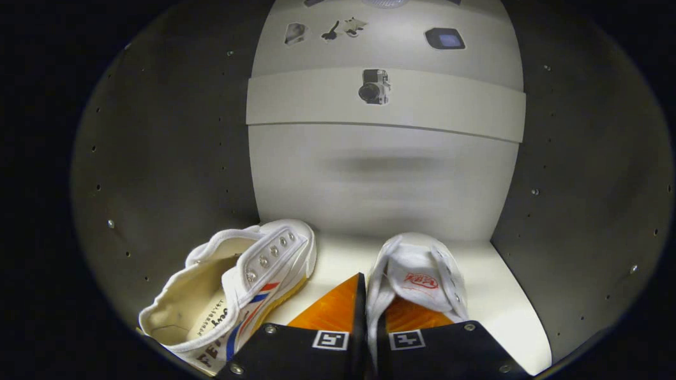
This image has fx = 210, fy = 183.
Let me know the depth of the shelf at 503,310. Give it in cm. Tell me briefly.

11.3 cm from the camera.

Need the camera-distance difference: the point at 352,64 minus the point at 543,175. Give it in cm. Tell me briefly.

5.6 cm behind.

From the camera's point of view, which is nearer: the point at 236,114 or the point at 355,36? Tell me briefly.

Looks like the point at 355,36.

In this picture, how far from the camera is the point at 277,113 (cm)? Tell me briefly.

Around 21.7 cm.

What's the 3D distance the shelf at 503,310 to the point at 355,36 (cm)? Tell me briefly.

About 35.7 cm apart.

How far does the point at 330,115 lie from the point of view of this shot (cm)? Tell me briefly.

About 20.5 cm.

